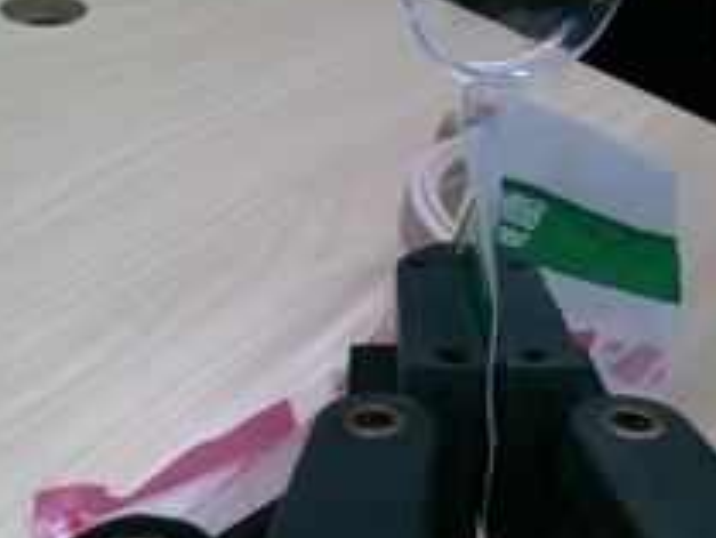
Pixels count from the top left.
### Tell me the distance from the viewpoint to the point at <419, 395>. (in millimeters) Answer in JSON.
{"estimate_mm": 82}

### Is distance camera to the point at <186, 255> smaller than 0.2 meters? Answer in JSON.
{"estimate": false}

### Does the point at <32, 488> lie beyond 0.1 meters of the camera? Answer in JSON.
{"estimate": true}

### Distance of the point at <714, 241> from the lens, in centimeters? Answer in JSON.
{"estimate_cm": 38.8}

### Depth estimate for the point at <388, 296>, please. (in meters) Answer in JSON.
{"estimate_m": 0.325}

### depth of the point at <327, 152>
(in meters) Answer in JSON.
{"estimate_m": 0.404}

